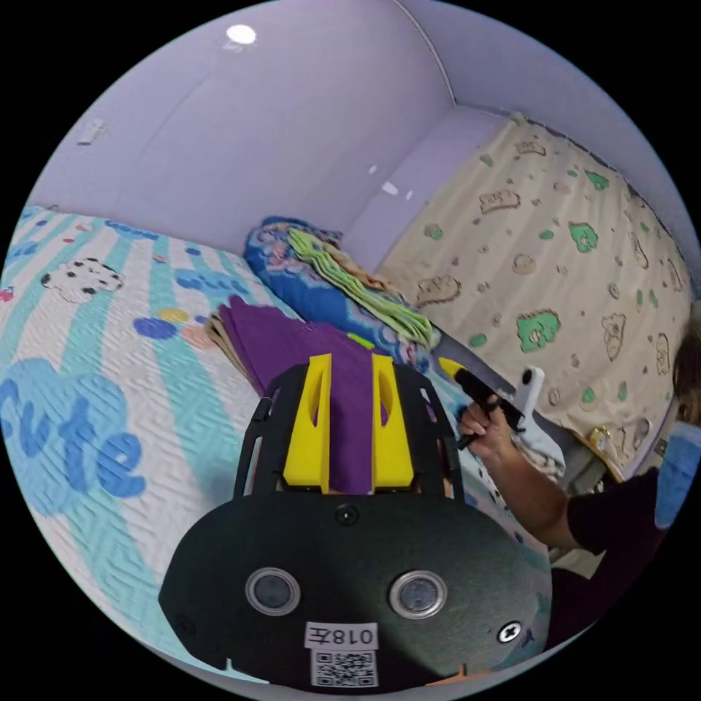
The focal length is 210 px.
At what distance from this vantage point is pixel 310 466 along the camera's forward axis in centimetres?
6.5

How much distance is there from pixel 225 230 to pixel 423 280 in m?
0.955

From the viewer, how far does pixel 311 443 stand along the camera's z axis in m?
0.072

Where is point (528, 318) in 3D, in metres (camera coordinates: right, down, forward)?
(0.740, -0.163, 0.673)

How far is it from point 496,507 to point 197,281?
0.904 m

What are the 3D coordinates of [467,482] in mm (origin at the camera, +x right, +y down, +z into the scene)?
(254, 279, 364)

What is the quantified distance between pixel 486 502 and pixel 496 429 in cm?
22.9

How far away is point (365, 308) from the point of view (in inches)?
23.71

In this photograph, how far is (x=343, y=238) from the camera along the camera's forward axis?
1.166 meters

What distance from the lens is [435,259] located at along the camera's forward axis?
35.38 inches

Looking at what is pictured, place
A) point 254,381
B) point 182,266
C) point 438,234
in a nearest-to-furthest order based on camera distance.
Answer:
point 254,381, point 182,266, point 438,234

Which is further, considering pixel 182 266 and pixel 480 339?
pixel 480 339

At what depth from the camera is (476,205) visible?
0.771 meters

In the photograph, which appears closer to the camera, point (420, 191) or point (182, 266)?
point (182, 266)

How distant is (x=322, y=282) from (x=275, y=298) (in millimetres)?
168

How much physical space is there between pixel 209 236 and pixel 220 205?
0.136m

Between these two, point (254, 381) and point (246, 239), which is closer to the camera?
point (254, 381)

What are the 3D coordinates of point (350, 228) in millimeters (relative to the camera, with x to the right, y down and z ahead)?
(-22, -817, 1161)

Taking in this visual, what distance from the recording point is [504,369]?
72.7cm

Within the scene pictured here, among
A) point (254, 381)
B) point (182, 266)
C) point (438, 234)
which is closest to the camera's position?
point (254, 381)

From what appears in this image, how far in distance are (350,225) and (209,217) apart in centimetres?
83.7

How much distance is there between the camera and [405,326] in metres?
0.568

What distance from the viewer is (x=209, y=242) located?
66.1cm
